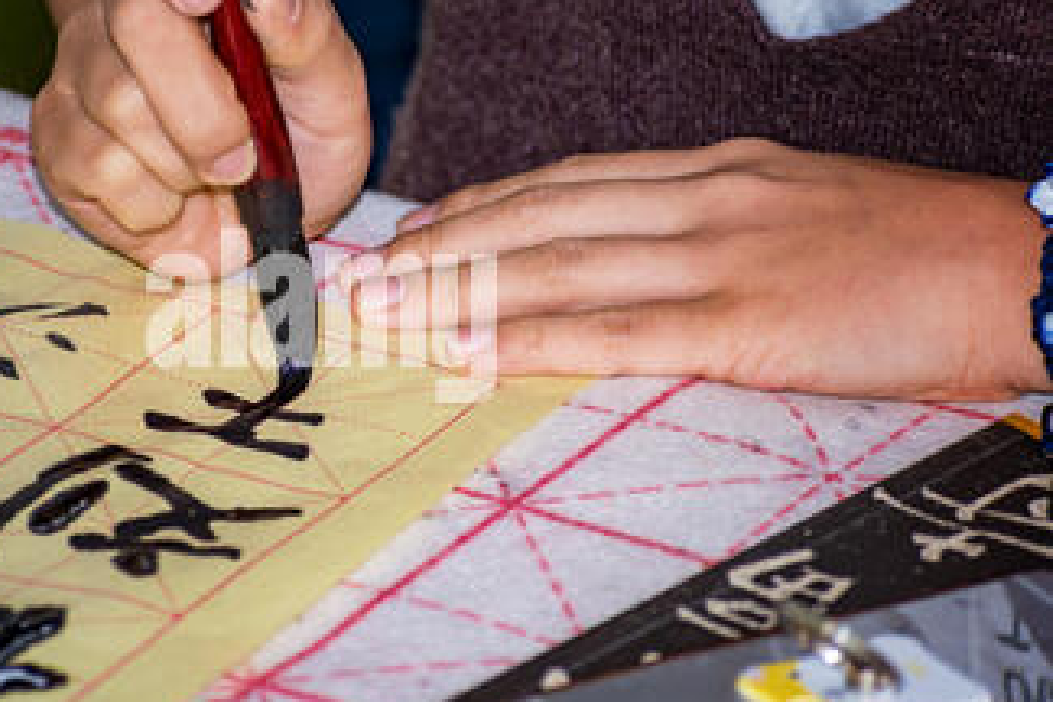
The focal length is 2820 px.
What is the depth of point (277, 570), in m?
0.589
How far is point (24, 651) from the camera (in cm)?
56.2
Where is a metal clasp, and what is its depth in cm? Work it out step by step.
Location: (840, 648)
Edges: (781, 606), (898, 687)
Size in pixels = √((898 - 781)² + (687 - 606)²) = 142 px
Actual size ≈ 2.7 cm
Depth = focal length × actual size / size in pixels = 2820 × 2.7 / 142 = 53.6 cm
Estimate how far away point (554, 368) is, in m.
0.663
